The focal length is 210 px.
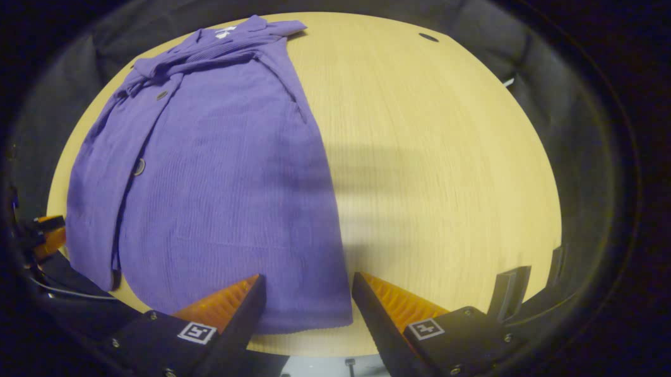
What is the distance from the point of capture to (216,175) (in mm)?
153

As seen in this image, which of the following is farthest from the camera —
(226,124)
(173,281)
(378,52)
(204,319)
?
(378,52)

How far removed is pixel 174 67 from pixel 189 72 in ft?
0.12

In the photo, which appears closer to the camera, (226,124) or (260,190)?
(260,190)

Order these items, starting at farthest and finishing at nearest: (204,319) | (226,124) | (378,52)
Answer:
(378,52) > (226,124) > (204,319)

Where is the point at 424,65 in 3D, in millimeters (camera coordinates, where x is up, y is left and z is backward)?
(239, -162, -265)

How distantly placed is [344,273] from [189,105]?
270mm

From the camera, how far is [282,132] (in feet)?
0.57

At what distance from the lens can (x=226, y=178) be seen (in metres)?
0.15

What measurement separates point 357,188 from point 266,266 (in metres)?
0.10

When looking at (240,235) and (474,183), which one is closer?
(240,235)

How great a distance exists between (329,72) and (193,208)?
23.9cm

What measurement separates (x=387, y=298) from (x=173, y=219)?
18.2 cm

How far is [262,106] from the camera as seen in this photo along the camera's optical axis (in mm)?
187

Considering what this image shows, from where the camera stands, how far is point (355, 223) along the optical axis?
15.5 centimetres

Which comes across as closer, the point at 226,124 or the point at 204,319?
the point at 204,319

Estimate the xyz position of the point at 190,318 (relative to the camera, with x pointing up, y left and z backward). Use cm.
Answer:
(-7.9, 7.4, -6.5)

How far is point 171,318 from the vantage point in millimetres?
53

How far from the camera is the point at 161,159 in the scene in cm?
15.1

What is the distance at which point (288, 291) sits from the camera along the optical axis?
0.13m

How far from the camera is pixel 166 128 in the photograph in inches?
6.55

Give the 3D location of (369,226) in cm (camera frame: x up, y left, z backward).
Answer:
(-3.3, -2.7, -15.5)

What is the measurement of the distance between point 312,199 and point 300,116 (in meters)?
0.09
